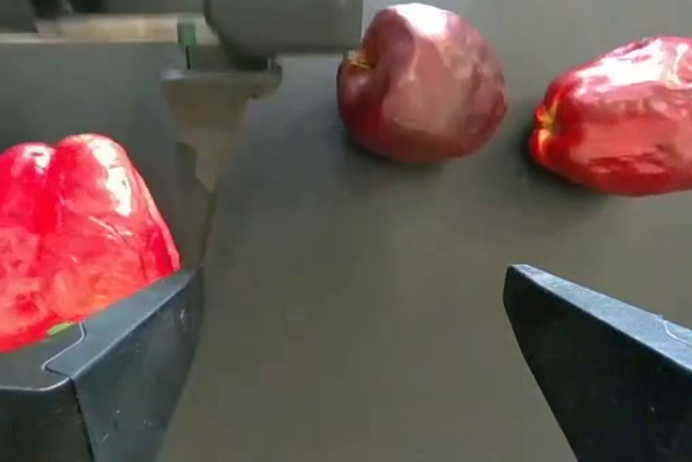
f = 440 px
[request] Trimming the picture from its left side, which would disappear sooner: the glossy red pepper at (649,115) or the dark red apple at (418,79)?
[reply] the dark red apple
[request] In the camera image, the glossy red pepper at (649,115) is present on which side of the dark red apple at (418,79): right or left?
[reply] right
